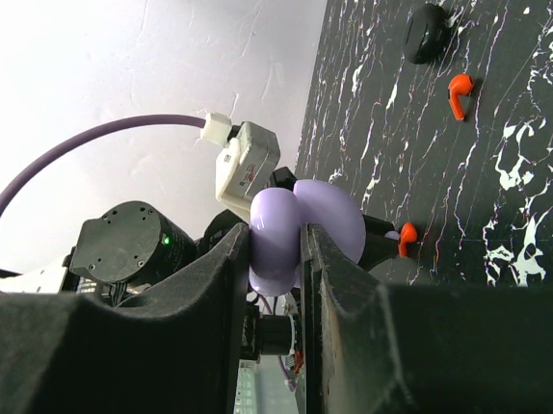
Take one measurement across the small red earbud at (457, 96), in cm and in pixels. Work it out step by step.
True size ≈ 2.7 cm
Endpoints: (453, 112), (464, 73)
Size in the image = √((464 − 453)² + (112 − 73)²) = 41 px
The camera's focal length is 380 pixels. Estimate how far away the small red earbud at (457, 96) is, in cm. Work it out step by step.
Distance from the camera = focal length × true size ÷ size in the image = 380 × 2.7 ÷ 41 = 25.0 cm
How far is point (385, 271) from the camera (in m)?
0.36
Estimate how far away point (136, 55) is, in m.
0.71
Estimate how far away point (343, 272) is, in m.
0.09
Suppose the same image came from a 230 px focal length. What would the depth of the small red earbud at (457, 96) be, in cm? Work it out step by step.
Distance from the camera = focal length × true size ÷ size in the image = 230 × 2.7 ÷ 41 = 15.1 cm
